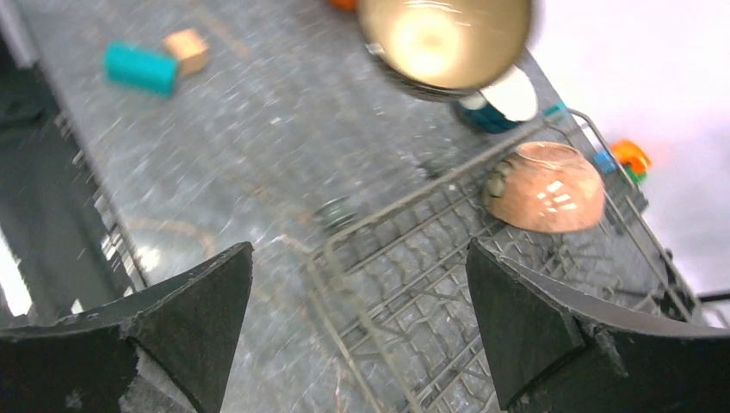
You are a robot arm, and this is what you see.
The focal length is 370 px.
how far is the speckled bowl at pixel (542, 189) off the gripper centerline, left or right?
A) 0.18 meters to the right
B) 0.18 meters to the left
A
Is the dish rack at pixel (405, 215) sitting left or right of the fingertips?
A) right
B) left
A
Along the tool's pointing axis, how far past the tip is the dish rack?
A) 0.09 meters
B) 0.31 meters
C) 0.17 meters
D) 0.57 meters
C
